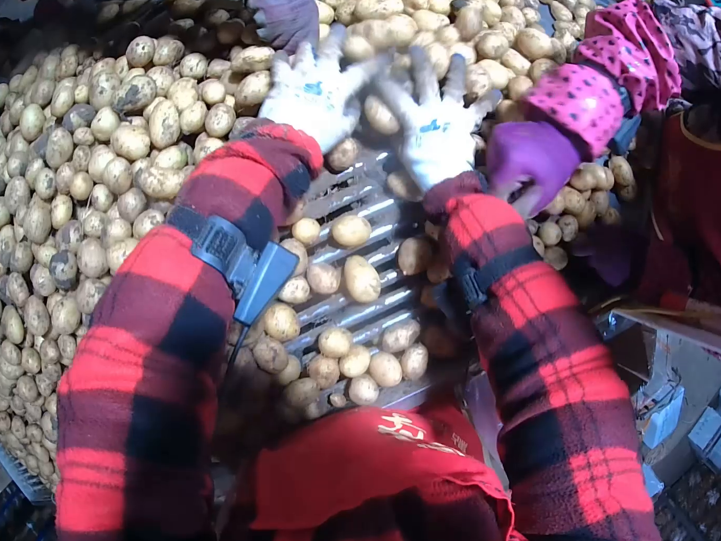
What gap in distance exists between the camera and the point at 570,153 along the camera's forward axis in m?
0.259

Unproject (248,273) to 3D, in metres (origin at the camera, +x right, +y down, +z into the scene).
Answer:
(-0.088, 0.001, 0.244)

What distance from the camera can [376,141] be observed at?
0.400 meters

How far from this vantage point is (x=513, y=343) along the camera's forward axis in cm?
23.4

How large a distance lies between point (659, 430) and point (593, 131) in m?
2.646

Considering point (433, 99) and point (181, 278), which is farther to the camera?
point (433, 99)

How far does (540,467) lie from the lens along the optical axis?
16.1 cm

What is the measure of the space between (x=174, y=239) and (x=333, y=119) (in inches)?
7.54

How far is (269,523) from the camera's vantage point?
0.139m

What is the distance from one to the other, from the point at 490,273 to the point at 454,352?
0.700ft

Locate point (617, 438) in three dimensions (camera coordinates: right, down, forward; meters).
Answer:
(0.173, 0.110, 0.142)

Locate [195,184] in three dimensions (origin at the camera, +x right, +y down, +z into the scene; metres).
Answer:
(-0.129, -0.068, 0.221)

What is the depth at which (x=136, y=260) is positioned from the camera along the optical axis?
0.183 meters

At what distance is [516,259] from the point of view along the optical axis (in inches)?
10.56

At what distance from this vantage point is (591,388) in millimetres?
172

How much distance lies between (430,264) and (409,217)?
0.068 meters

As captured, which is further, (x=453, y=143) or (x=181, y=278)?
(x=453, y=143)

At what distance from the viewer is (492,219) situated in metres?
0.274

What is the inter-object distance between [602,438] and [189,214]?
0.331 metres

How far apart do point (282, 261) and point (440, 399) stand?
0.353m
